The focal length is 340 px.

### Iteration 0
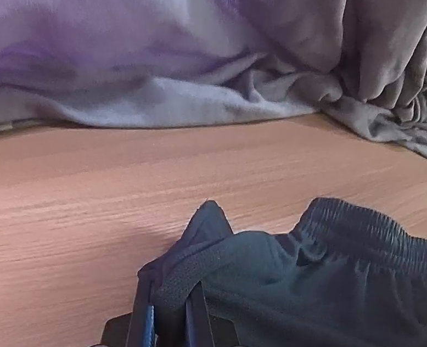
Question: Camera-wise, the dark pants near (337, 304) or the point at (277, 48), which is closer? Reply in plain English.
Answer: Of the dark pants near (337, 304) and the point at (277, 48), nearest the camera position is the dark pants near (337, 304).

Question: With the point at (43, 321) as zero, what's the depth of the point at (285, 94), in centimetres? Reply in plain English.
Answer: The depth gap between the point at (43, 321) and the farther point at (285, 94) is 24.6 cm.


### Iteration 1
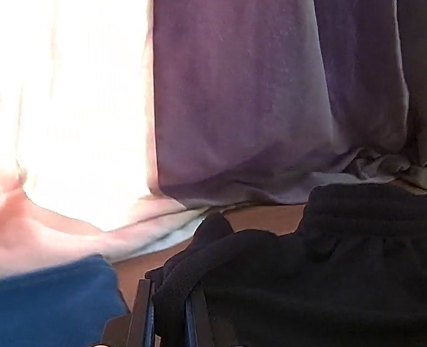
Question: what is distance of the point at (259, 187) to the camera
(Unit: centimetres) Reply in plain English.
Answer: In this image, the depth of the point at (259, 187) is roughly 53.1 cm.

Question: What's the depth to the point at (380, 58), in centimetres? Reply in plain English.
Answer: The point at (380, 58) has a depth from the camera of 47.4 cm.

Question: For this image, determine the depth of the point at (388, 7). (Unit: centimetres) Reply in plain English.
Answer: The camera is separated from the point at (388, 7) by 40.4 cm.

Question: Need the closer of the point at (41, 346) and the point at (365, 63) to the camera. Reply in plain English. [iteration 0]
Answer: Comparing how far the point at (41, 346) and the point at (365, 63) are from the camera, the nearer is the point at (41, 346).

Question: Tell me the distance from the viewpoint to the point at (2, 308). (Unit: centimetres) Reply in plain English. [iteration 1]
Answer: From where the picture was taken, the point at (2, 308) is about 20.6 cm away.

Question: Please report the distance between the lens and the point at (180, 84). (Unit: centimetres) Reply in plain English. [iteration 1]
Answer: The distance from the camera to the point at (180, 84) is 41.6 cm.

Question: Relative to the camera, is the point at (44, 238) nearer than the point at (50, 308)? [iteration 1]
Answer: Nope

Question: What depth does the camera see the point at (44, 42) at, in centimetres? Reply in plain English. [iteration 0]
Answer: The point at (44, 42) is at a depth of 23.2 cm.

